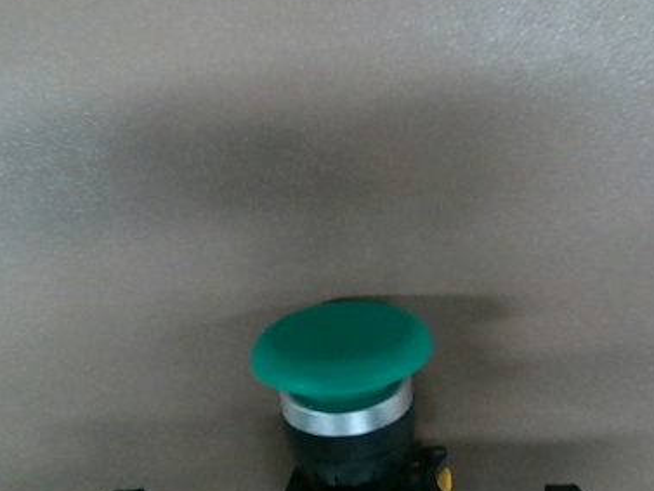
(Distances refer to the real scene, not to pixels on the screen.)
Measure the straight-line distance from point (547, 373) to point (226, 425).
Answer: 8 centimetres
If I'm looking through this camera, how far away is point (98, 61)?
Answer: 16 centimetres
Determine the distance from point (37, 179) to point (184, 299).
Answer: 5 centimetres
